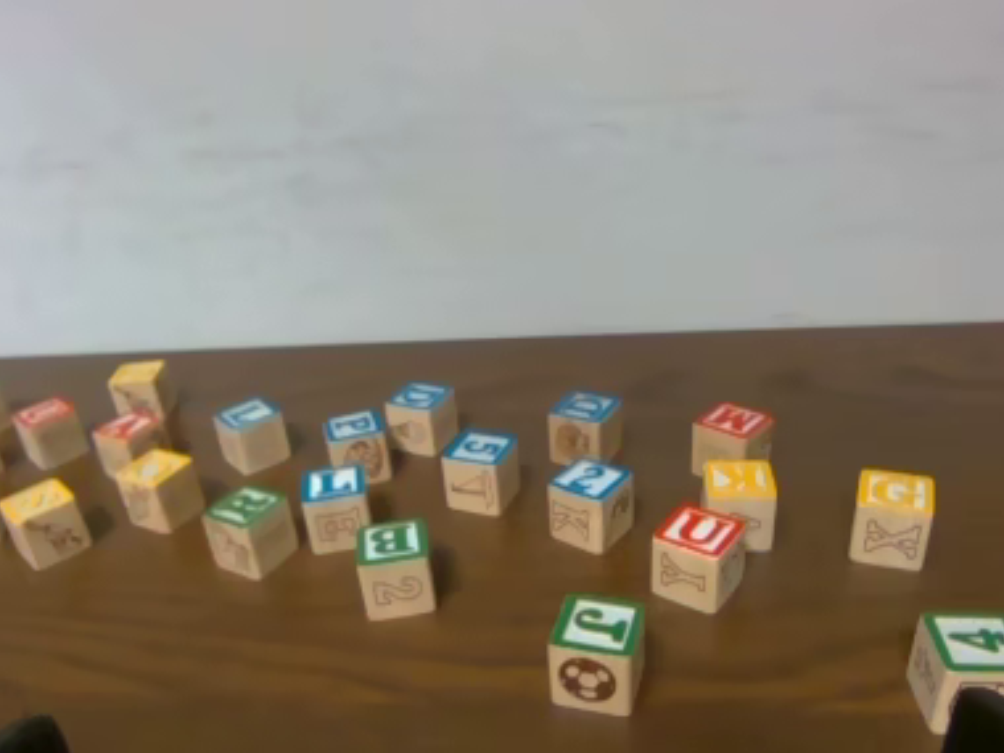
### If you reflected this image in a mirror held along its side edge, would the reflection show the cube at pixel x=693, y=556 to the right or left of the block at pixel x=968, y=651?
right

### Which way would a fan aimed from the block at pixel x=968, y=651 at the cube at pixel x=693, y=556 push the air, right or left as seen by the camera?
left

